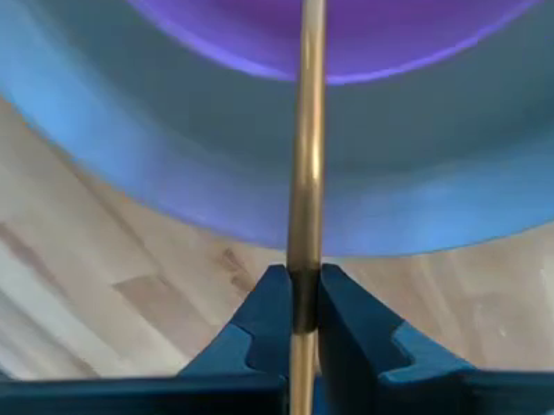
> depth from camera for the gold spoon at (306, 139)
10.3 cm
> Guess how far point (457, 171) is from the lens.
17.6 cm
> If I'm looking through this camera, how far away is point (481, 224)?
18.1 cm
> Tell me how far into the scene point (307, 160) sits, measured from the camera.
10.3 cm
